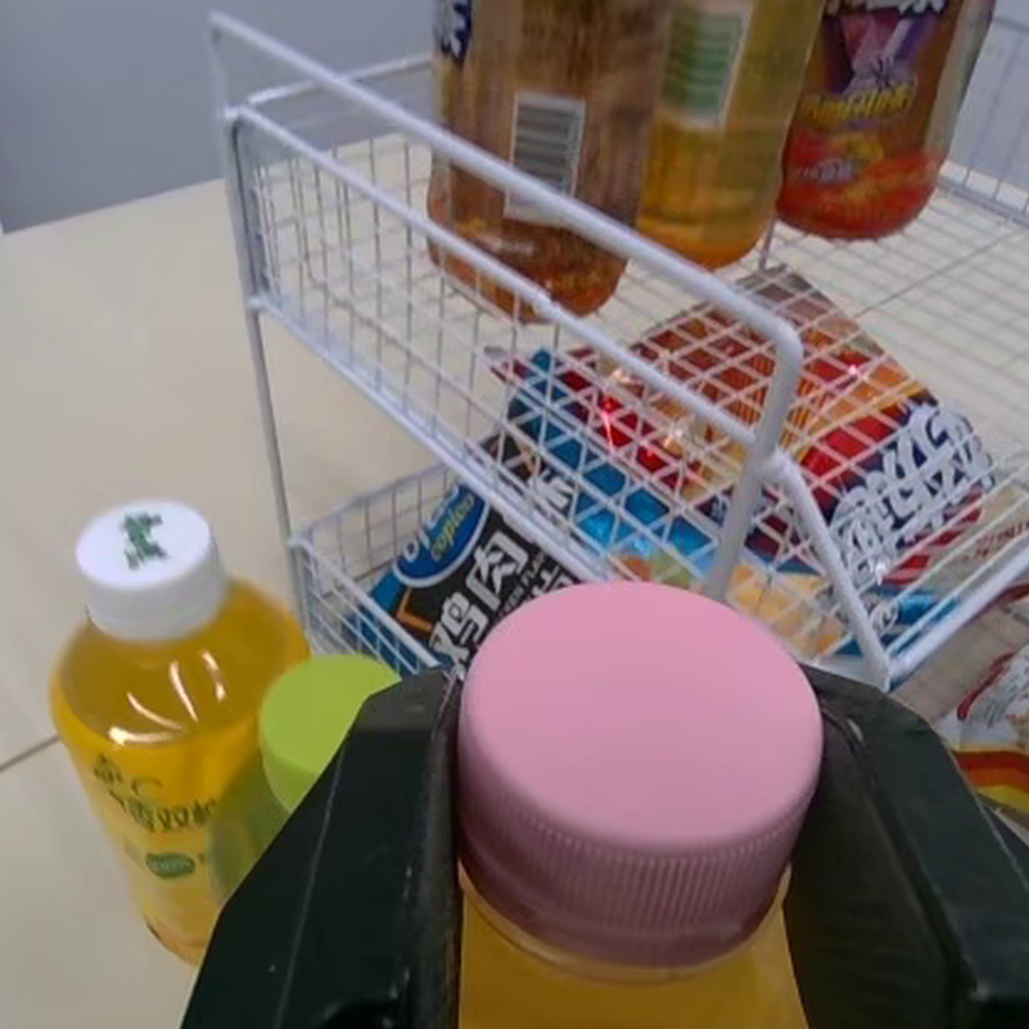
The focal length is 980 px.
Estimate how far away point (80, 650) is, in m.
0.228
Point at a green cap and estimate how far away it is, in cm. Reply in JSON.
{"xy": [308, 707], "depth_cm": 18.3}
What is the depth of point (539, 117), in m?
0.237
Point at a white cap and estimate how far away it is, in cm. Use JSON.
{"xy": [150, 559], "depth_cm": 20.7}
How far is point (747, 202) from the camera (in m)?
0.295
